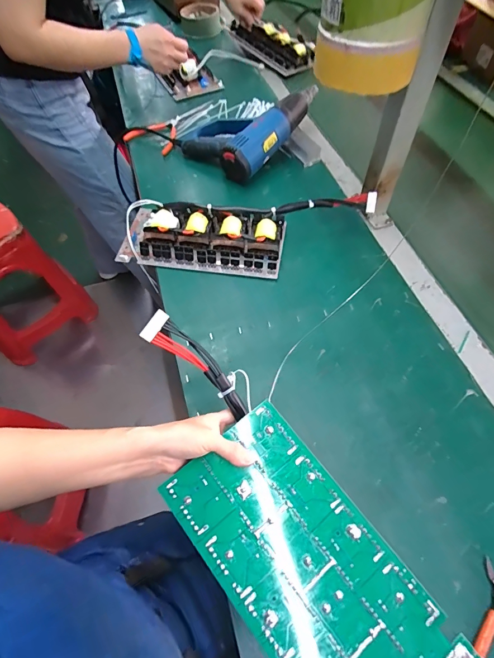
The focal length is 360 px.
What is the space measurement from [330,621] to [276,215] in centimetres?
54.7

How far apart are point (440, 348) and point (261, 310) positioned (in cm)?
27.1

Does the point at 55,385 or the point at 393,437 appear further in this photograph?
the point at 55,385

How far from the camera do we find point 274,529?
33.9 centimetres

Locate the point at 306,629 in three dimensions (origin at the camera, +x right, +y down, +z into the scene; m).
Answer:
(0.051, 0.260, 0.311)

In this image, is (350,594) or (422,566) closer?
(350,594)

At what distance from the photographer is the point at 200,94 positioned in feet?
3.142

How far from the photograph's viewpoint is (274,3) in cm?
107.3

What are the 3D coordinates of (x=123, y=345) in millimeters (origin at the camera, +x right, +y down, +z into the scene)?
(-493, 66, 1437)

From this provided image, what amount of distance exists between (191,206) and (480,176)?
0.760m

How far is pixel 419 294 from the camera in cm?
58.2

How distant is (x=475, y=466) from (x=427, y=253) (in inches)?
17.54

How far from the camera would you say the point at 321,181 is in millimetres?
780

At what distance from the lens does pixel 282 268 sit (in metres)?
0.619

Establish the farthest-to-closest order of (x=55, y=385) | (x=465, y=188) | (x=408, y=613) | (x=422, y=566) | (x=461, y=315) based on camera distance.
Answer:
(x=55, y=385) → (x=465, y=188) → (x=461, y=315) → (x=422, y=566) → (x=408, y=613)

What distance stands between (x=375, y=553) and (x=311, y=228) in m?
0.528

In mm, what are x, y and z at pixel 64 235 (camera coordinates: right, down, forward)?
(-864, -443, 1702)

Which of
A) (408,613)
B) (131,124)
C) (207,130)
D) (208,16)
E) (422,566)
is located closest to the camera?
(408,613)

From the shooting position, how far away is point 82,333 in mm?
1433

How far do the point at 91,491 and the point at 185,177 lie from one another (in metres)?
0.831

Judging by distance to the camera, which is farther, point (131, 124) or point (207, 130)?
point (131, 124)

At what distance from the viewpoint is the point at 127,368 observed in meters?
1.426

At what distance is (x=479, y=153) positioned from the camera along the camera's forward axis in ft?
3.049
